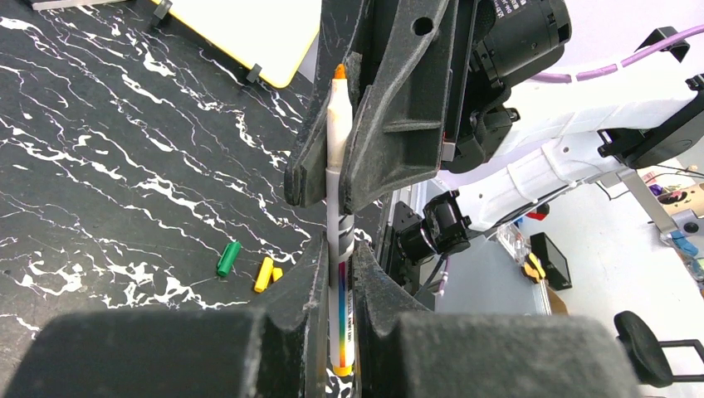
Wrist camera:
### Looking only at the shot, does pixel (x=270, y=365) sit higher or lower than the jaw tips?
lower

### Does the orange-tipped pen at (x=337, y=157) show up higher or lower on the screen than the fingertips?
higher

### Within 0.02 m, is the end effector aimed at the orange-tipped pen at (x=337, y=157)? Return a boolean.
false

